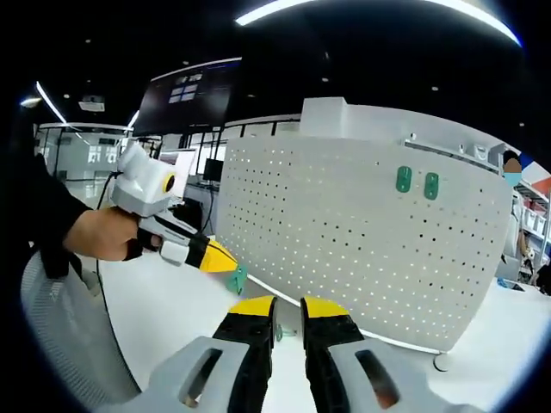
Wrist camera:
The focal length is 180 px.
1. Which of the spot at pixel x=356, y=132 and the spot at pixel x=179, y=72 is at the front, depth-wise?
The spot at pixel x=179, y=72
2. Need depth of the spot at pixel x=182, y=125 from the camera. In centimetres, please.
61.2 cm
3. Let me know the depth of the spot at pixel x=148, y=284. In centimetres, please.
30.9 cm
